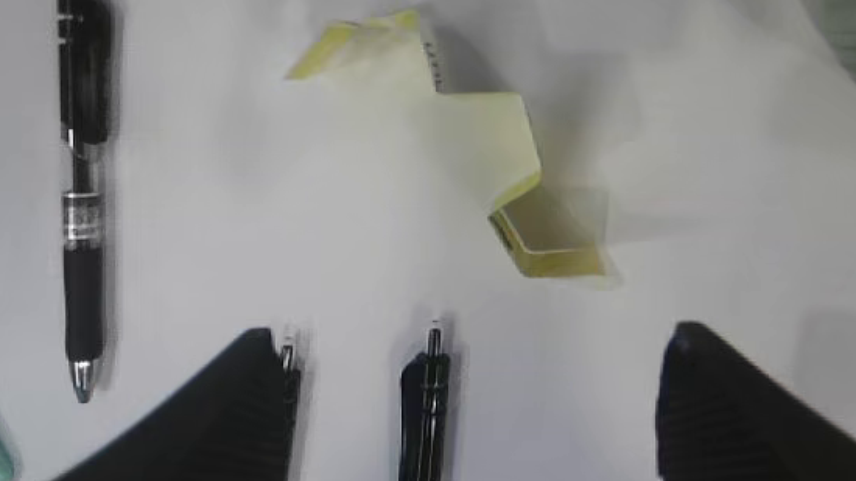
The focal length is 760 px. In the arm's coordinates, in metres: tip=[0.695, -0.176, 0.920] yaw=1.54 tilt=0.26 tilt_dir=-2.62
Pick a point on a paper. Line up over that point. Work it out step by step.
Paper: at (494, 142)
Spot straight below the gripper: (512, 186)
Offset right in the picture ≈ -0.006 m
Offset up in the picture ≈ 0.014 m
Picture right, in the arm's axes = (cos(yaw), sin(yaw)) = (cos(1.54), sin(1.54)) = (0.031, 1.000)
Picture up, in the arm's axes = (-sin(yaw), cos(yaw)) = (-1.000, 0.031)
Move = offset right * picture right + offset up * picture up = -0.006 * (0.031, 1.000) + 0.014 * (-1.000, 0.031) = (-0.014, -0.006) m
Goal = tip + move = (0.695, -0.176) + (-0.014, -0.006) = (0.681, -0.182) m
Distance to move = sqrt((-0.014)^2 + (-0.006)^2) = 0.015 m
Already lined up (within 0.02 m)? 0.015 < 0.02, so yes
